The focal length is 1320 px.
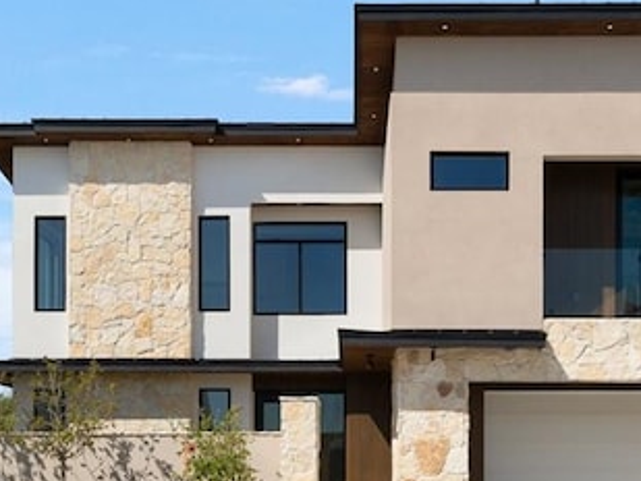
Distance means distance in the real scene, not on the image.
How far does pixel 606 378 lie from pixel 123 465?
8197 mm

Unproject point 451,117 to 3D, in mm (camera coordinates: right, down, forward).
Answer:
(2217, -2092, 22474)

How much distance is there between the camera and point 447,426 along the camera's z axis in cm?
2192

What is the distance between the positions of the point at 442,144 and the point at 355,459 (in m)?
7.08

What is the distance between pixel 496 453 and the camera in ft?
78.5

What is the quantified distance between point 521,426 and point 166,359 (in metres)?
7.21

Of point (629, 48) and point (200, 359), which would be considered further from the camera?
point (200, 359)

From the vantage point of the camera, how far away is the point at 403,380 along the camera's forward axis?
2215 cm

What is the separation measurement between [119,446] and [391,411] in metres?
6.12

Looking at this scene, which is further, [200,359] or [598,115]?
[200,359]

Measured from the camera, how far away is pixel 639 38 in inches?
886

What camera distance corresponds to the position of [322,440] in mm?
26652

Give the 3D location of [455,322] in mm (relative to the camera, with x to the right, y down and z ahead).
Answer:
(2260, 1374, 22132)

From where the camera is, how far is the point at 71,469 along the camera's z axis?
22045 millimetres

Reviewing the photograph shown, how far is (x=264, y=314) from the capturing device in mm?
27466

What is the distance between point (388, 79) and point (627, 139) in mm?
4583

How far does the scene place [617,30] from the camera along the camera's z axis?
22.2 m

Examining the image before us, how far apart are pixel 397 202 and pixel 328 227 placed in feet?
17.6

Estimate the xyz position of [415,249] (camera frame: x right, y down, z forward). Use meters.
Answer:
(1.61, 0.16, 22.29)

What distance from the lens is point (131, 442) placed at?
22.1 meters
